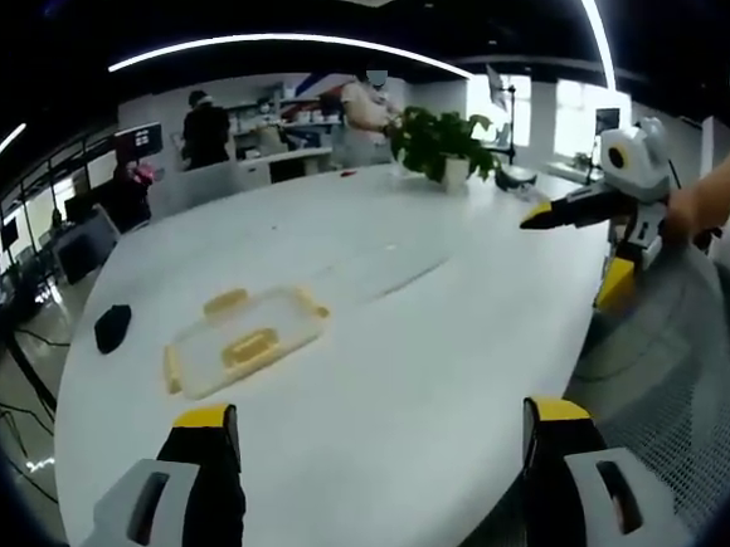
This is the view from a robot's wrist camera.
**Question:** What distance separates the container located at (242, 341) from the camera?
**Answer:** 22.4 centimetres

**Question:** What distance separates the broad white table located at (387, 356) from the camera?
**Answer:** 25.0 centimetres

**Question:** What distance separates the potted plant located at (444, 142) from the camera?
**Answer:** 72.1 centimetres

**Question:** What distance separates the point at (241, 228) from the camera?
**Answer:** 60.5 centimetres

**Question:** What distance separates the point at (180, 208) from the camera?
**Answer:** 89.5 centimetres

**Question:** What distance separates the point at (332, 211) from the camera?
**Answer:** 65.9 centimetres

